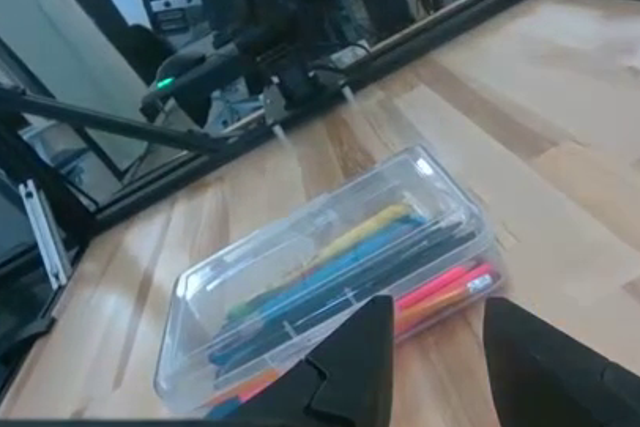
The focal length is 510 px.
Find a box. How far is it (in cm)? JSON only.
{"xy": [391, 237], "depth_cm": 33.3}
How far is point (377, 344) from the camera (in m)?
0.081
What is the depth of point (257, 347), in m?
0.303
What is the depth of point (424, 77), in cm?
63.1
